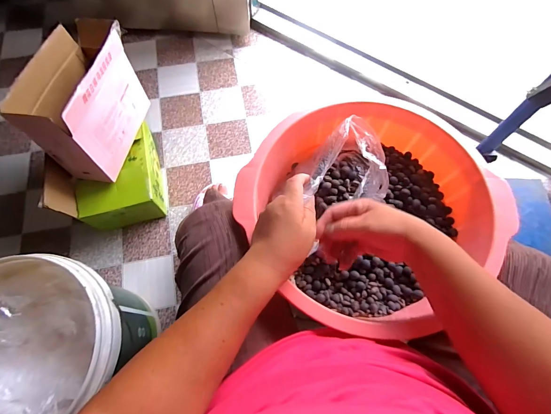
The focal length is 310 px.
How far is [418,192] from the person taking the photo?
521 millimetres

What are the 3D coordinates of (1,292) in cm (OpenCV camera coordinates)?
(-49.0, 15.2, 55.8)

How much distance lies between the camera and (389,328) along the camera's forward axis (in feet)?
1.24

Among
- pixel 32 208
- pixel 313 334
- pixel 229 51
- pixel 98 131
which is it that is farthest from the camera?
pixel 229 51

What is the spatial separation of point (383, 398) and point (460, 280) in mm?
139

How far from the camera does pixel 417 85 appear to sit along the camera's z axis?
3.444 ft

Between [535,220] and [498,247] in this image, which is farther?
[535,220]

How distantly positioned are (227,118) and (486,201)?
81.3 cm

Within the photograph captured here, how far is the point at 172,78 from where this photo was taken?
3.607ft

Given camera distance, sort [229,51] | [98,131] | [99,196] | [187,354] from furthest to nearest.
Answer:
[229,51] → [99,196] → [98,131] → [187,354]

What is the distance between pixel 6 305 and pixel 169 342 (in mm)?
425

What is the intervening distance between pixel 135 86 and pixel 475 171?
0.80 m

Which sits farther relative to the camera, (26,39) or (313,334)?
(26,39)

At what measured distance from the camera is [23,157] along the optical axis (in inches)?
37.23

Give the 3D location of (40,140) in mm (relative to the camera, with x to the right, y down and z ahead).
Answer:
(-515, -145, 685)

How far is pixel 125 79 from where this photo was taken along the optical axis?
0.77 m

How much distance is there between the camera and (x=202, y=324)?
314 millimetres

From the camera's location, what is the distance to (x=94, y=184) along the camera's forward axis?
31.54 inches

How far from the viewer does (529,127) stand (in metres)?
1.41

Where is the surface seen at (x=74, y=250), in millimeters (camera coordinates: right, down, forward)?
(-551, 118, 855)

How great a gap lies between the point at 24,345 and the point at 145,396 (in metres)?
0.47

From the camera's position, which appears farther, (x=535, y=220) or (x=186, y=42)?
(x=186, y=42)

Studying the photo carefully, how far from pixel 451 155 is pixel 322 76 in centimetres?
72.2
